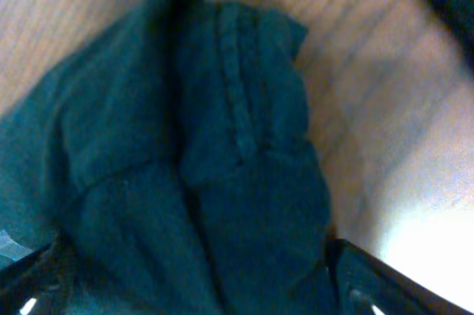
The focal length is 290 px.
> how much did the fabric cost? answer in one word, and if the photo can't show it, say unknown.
unknown
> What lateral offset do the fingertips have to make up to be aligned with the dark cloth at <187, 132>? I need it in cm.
0.4 cm left
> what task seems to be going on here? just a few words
handling or folding a cloth
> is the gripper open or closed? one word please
open
